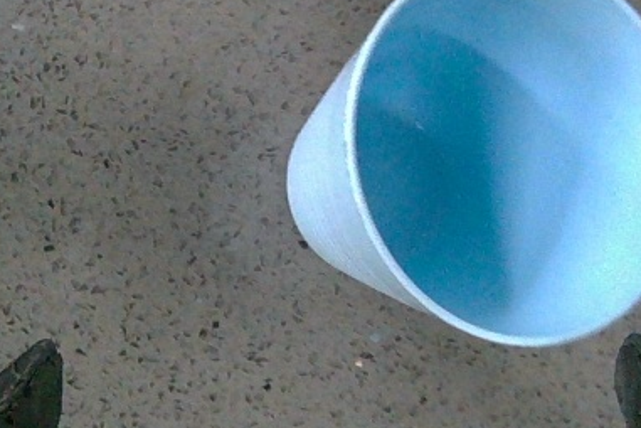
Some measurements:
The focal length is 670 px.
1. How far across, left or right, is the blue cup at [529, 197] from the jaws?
56 mm right
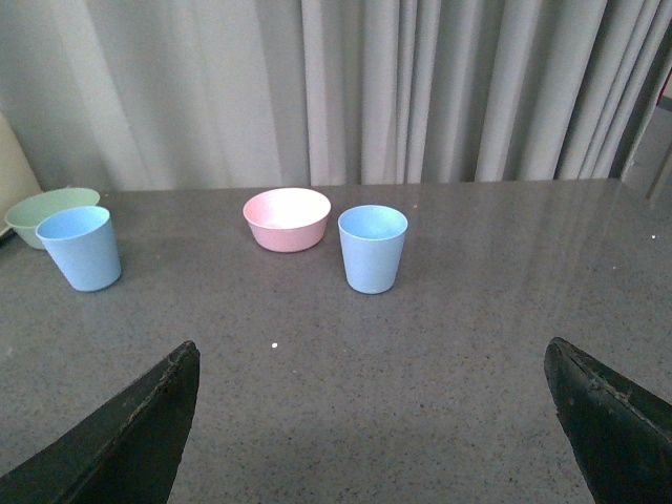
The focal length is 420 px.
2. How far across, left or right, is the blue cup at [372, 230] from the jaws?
34 mm right
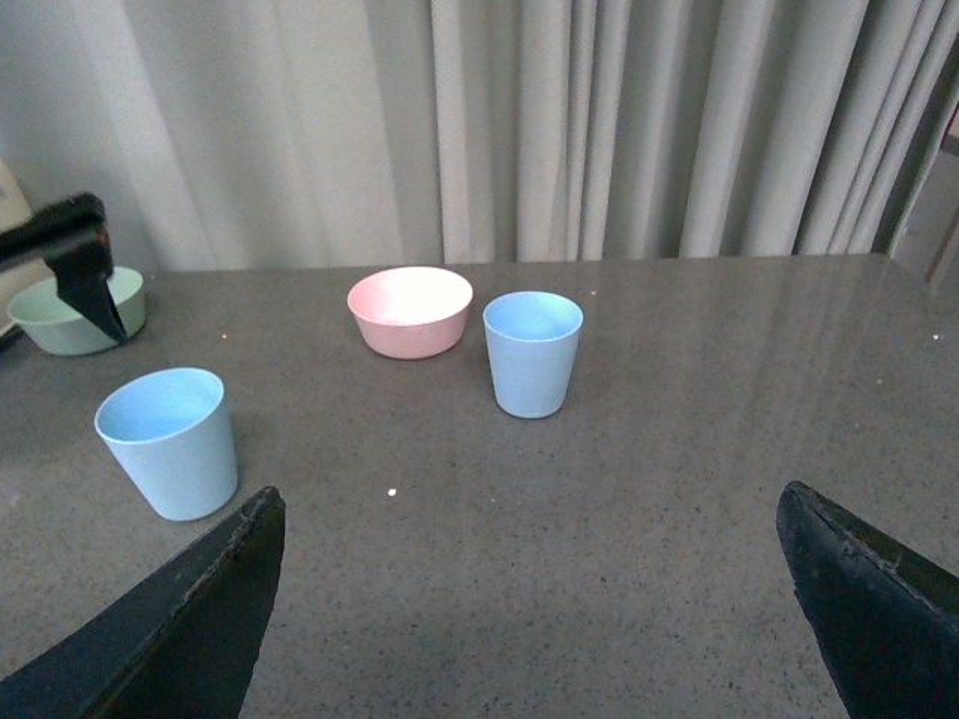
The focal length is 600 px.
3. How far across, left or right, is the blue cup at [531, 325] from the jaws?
34 mm right
